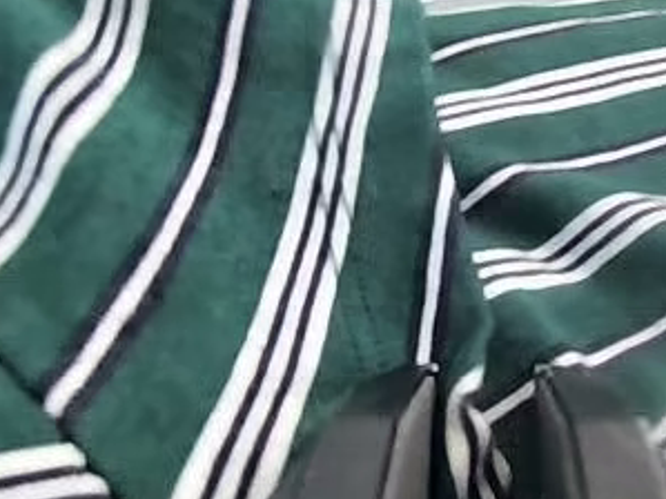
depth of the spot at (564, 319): 10 cm
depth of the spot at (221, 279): 10 cm
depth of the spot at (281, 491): 7 cm
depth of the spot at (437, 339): 10 cm
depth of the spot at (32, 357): 9 cm
